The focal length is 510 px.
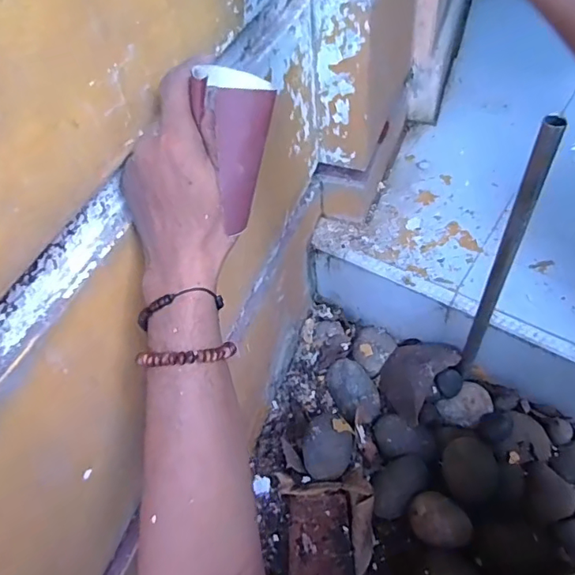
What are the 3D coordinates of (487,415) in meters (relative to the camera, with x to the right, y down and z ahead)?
(0.335, 0.214, 0.827)

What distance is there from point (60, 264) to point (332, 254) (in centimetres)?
56.6

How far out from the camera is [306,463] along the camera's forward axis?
782mm

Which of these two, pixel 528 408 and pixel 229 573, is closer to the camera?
pixel 229 573

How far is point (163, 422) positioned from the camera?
35.4 cm

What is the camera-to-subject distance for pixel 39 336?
1.121ft

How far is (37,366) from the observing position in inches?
13.73

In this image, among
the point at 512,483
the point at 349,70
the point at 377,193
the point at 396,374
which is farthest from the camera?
the point at 377,193

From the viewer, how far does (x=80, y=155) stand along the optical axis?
0.332 meters

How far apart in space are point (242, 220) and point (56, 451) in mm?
216

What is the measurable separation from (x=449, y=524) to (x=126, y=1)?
0.703 meters

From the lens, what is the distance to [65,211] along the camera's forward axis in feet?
1.092

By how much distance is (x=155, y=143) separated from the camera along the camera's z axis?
34.8 centimetres

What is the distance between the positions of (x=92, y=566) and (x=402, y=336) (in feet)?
2.010

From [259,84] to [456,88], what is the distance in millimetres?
917

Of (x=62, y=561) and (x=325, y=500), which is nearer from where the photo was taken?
(x=62, y=561)

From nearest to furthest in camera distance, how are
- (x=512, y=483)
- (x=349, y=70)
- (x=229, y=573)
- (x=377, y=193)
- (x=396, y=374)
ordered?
(x=229, y=573) < (x=349, y=70) < (x=512, y=483) < (x=396, y=374) < (x=377, y=193)

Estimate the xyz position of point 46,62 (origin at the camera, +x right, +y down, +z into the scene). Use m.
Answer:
(-0.133, -0.125, 0.291)

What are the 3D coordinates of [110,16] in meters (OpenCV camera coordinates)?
(-0.111, -0.171, 0.325)

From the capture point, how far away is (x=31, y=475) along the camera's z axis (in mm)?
373

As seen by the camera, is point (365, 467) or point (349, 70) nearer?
point (349, 70)

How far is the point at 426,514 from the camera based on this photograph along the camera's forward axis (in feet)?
2.311

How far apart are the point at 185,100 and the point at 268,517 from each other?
0.654m
